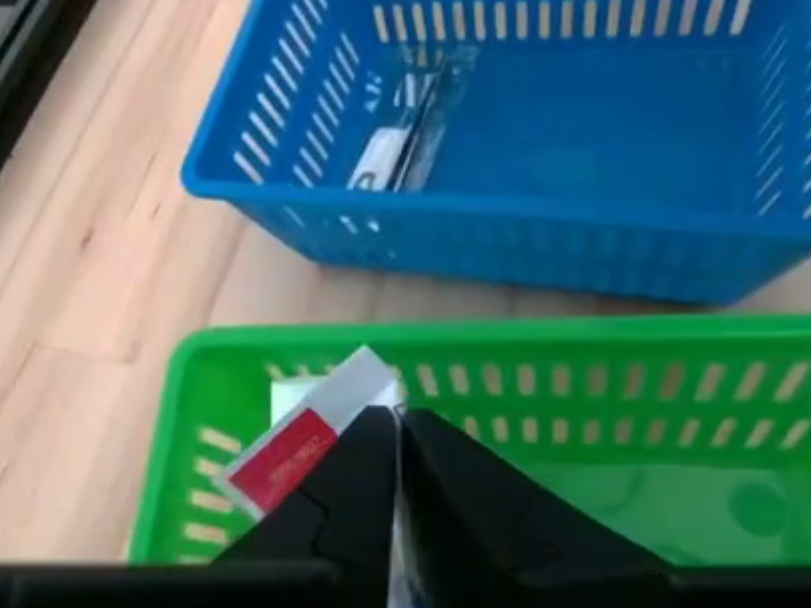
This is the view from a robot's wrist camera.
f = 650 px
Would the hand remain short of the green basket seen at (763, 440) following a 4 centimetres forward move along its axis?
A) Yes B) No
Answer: B)
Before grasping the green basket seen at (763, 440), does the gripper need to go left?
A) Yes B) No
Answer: B)
